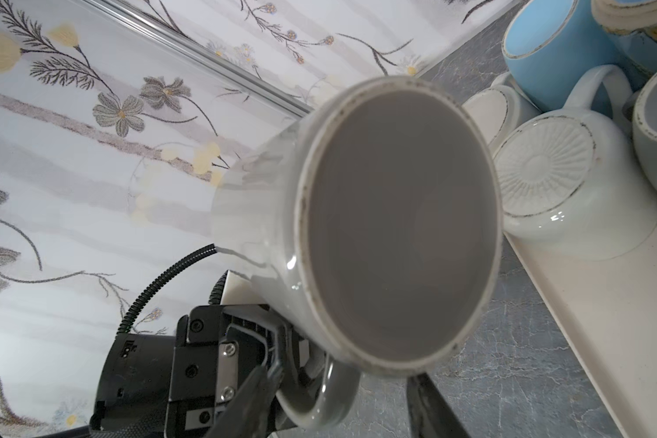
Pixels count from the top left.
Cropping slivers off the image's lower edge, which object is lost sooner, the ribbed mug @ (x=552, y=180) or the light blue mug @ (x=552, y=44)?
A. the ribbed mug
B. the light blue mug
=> A
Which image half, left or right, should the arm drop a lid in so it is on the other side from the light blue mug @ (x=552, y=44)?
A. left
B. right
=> A
